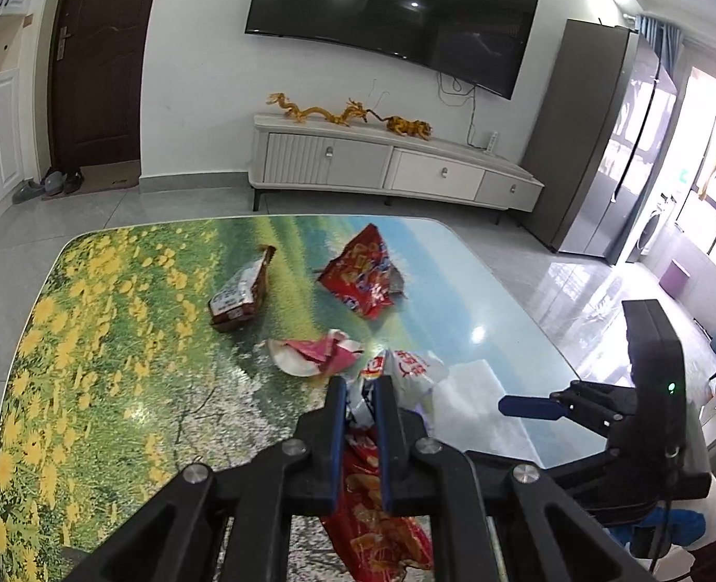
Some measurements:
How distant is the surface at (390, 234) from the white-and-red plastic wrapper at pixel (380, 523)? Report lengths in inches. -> 15.3
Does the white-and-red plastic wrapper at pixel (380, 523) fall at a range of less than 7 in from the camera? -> Yes.
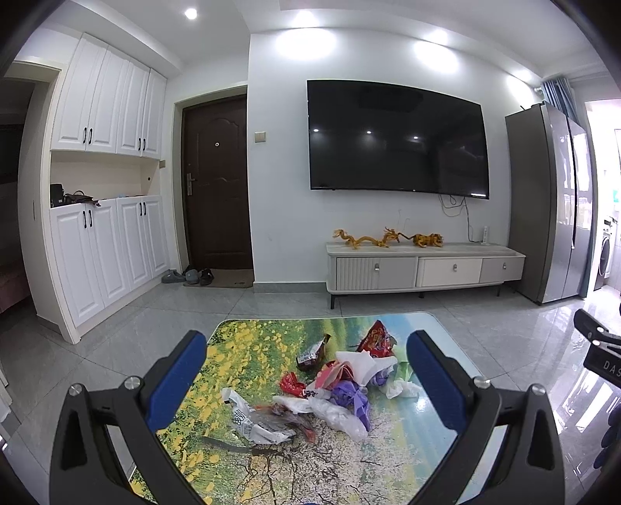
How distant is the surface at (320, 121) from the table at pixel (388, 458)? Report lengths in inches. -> 71.4
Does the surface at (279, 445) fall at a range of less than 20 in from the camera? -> Yes.
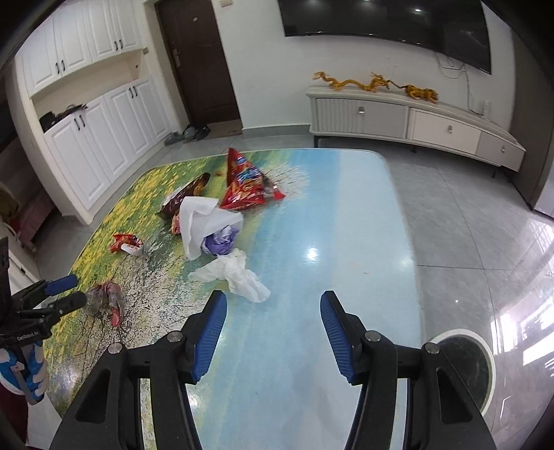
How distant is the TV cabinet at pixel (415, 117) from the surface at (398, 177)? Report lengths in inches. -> 17.3
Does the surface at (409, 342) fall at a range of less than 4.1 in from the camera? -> No.
